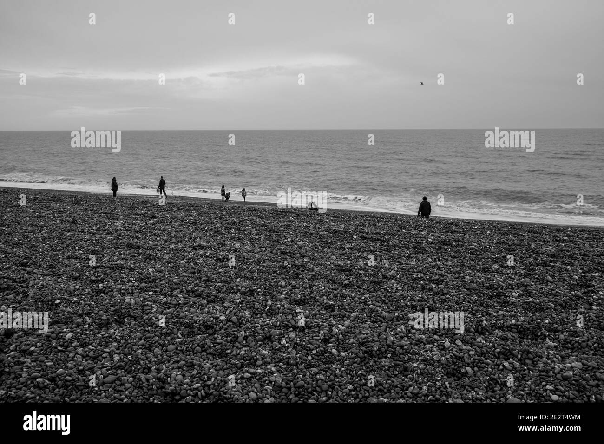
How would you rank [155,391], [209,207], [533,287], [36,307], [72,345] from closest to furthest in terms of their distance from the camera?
1. [155,391]
2. [72,345]
3. [36,307]
4. [533,287]
5. [209,207]

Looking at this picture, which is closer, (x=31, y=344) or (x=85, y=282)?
(x=31, y=344)

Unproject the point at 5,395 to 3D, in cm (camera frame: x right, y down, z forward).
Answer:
(-571, 334, 731)

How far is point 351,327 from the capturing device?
33.4 feet

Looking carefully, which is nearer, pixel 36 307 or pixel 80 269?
pixel 36 307

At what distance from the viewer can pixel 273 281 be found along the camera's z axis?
1304cm

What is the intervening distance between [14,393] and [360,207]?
3215cm

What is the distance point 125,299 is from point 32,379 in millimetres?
3690

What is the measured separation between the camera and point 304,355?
891 cm

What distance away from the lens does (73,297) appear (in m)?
11.3

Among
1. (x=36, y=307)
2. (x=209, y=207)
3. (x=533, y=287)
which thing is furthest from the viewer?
(x=209, y=207)

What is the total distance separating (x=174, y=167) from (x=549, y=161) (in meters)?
73.9

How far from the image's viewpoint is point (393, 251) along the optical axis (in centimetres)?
1691

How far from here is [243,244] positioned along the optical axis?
1764cm

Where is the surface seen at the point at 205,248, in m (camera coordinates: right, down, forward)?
(-4.28, 1.19, 16.84)

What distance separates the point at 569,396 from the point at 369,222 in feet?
51.4

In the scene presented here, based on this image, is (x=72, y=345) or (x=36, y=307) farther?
(x=36, y=307)

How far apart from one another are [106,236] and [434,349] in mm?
15633

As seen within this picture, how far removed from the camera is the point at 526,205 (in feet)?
125

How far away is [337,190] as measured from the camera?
48625mm

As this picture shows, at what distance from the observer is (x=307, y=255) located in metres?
16.0

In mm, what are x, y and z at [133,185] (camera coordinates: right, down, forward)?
(-22403, -4838, 50312)

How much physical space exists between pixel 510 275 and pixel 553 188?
3959 centimetres
